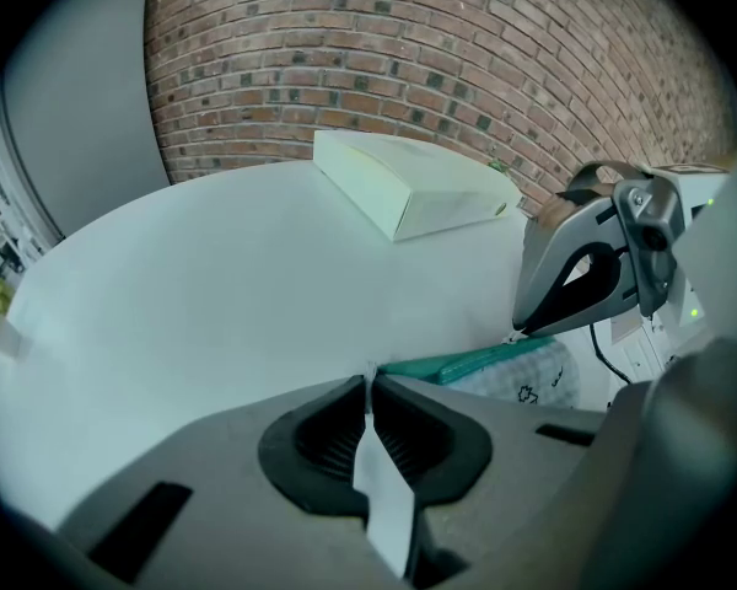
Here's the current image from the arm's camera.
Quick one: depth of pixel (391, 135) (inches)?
11.2 in
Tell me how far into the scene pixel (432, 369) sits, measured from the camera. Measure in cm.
12.0 cm
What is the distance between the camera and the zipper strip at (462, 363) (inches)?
4.5 in
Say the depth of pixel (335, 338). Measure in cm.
12.6 cm
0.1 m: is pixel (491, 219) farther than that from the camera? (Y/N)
Y
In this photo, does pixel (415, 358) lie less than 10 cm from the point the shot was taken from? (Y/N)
N
